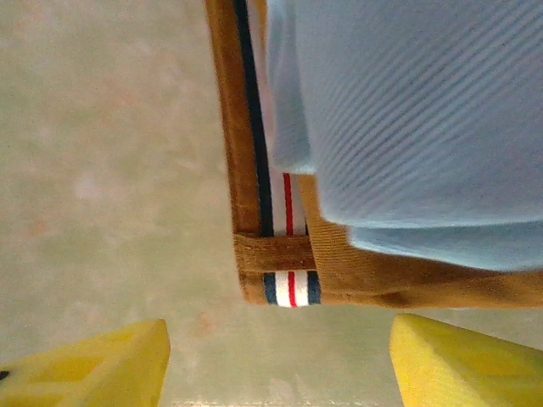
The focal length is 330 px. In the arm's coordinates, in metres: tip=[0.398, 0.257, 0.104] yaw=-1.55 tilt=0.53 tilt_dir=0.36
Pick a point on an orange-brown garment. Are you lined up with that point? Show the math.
Orange-brown garment: at (356, 275)
Going straight down, the gripper lands at: (290, 315)
Offset right in the image ≈ 0.021 m
Offset up in the image ≈ 0.015 m
Image right, in the arm's axes = (cos(yaw), sin(yaw)) = (cos(-1.55), sin(-1.55)) = (0.021, -1.000)
Image up, in the arm's axes = (-sin(yaw), cos(yaw)) = (1.000, 0.021)
Move = offset right × image right + offset up × image up = 0.021 × (0.021, -1.000) + 0.015 × (1.000, 0.021) = (0.015, -0.021) m
Goal = tip + move = (0.398, 0.257) + (0.015, -0.021) = (0.413, 0.236) m
Distance to move = √(0.015² + (-0.021)²) = 0.026 m
Lined up (within 0.02 m)? 0.026 ≥ 0.02, so no
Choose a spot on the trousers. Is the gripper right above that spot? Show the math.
Trousers: at (408, 110)
Going straight down, the gripper lands at: (290, 315)
Offset right in the image ≈ 0.030 m
Offset up in the image ≈ 0.049 m
Image right, in the arm's axes = (cos(yaw), sin(yaw)) = (cos(-1.55), sin(-1.55)) = (0.021, -1.000)
Image up, in the arm's axes = (-sin(yaw), cos(yaw)) = (1.000, 0.021)
Move = offset right × image right + offset up × image up = 0.030 × (0.021, -1.000) + 0.049 × (1.000, 0.021) = (0.050, -0.029) m
Goal = tip + move = (0.398, 0.257) + (0.050, -0.029) = (0.448, 0.228) m
Distance to move = √(0.050² + (-0.029)²) = 0.058 m
Lined up (within 0.02 m)? 0.058 ≥ 0.02, so no
